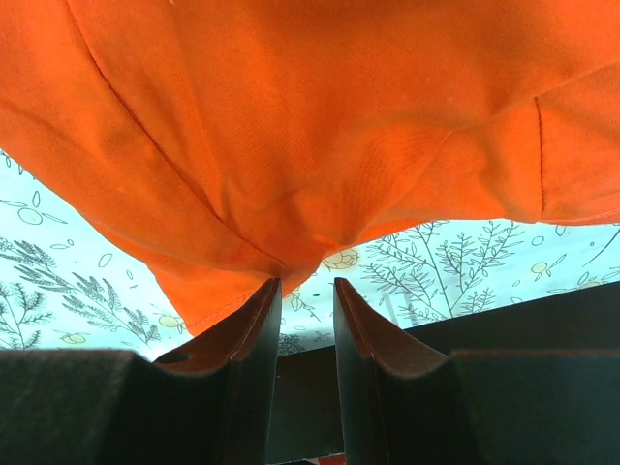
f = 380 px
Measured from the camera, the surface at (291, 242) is 5.5 inches away.
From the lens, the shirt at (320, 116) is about 4.3 inches away.
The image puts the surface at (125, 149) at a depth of 4.6 inches.
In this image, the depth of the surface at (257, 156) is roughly 4.6 inches.
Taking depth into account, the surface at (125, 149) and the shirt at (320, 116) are 2.4 inches apart.
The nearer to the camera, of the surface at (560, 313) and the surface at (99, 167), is the surface at (99, 167).
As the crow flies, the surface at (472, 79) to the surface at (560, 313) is 4.7 inches.
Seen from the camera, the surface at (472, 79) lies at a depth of 4.0 inches.
